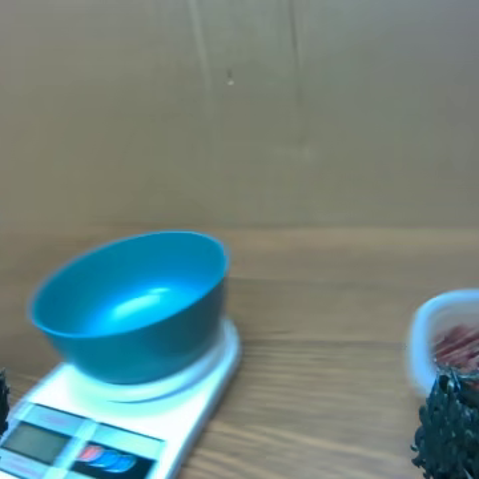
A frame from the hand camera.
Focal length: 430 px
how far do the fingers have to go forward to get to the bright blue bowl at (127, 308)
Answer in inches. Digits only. 11.5
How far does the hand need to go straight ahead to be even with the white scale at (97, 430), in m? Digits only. 0.161
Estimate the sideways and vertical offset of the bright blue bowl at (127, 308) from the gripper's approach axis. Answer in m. 0.096 to the left, 0.174 down
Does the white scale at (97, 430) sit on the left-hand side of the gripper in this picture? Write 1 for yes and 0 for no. 1
